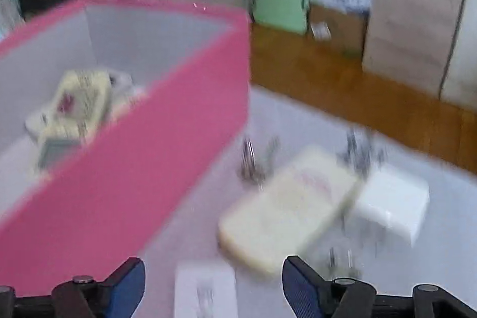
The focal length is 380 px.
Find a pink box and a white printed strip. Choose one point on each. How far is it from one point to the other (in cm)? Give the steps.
Pink box: pixel (96, 184), depth ~ 19.5 cm
White printed strip: pixel (205, 316), depth ~ 22.5 cm
Gap in the image plane ~ 10.0 cm
Depth gap = 22.5 - 19.5 = 3.0 cm
Total distance = sqrt(gap in the image plane**2 + depth gap**2) = sqrt(10.0**2 + 3.0**2) = 10.4 cm
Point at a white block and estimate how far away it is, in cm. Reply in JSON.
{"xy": [396, 204], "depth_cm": 25.0}
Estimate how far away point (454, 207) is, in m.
0.276
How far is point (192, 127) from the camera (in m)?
0.268
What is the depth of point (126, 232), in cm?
23.5
